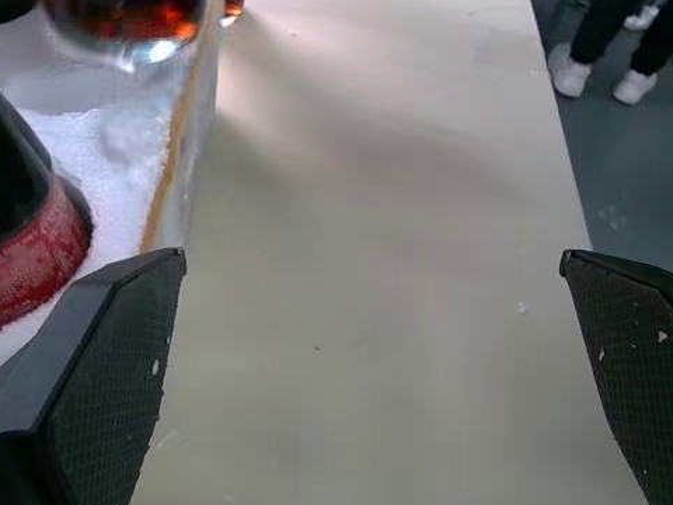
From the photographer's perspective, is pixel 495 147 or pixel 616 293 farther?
pixel 495 147

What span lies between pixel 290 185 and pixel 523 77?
0.206 meters

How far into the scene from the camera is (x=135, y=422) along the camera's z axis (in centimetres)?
7.8

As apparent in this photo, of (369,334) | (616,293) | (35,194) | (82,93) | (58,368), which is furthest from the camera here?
(369,334)

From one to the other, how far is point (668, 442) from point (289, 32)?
34.5 centimetres

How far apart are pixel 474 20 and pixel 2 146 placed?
38.7cm

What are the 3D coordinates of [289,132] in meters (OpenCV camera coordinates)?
(-0.027, -0.068, 0.310)

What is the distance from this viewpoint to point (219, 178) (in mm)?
281

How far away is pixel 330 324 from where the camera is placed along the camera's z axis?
245 millimetres

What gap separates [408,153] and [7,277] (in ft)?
0.765

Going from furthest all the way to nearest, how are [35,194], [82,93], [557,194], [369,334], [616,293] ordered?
[557,194] > [369,334] > [82,93] > [35,194] > [616,293]

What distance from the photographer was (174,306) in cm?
9.7

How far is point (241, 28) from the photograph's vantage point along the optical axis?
35.5 cm

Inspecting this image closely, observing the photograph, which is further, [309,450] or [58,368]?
[309,450]

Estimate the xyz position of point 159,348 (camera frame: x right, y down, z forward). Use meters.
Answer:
(-0.028, 0.015, 0.088)

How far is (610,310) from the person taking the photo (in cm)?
8.8

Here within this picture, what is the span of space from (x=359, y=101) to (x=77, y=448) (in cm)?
30.1

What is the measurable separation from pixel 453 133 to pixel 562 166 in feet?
0.230

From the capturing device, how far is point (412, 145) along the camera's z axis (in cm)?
32.3

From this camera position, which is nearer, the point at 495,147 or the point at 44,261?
the point at 44,261

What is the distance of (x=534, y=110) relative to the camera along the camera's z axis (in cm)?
36.7

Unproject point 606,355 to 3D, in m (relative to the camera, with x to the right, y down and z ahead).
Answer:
(0.043, 0.016, 0.089)

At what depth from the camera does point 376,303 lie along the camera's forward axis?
256mm
